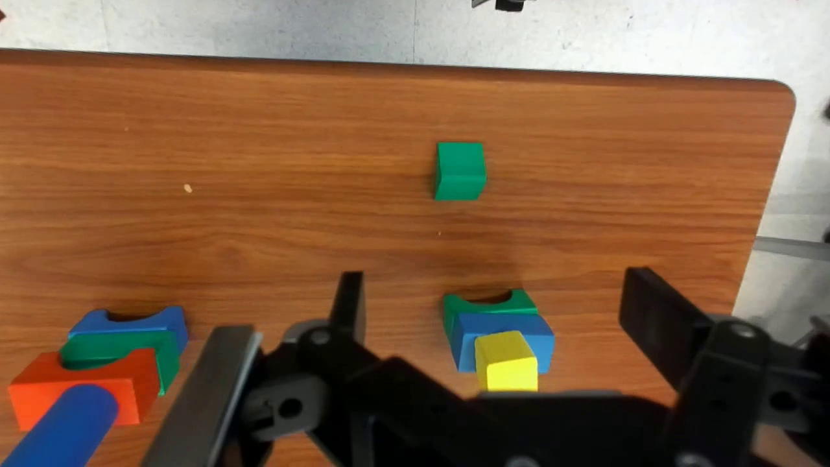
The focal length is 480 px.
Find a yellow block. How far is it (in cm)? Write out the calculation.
Location: (507, 362)
Opposite edges: (475, 361), (537, 361)
Apparent span = 537 - 475 = 62 px
Actual span ≈ 3.7 cm
Depth = focal length * actual span / apparent span = 480 * 3.7 / 62 = 28.6 cm
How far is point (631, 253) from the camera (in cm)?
36.2
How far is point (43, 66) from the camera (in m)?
0.280
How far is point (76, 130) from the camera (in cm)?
29.4
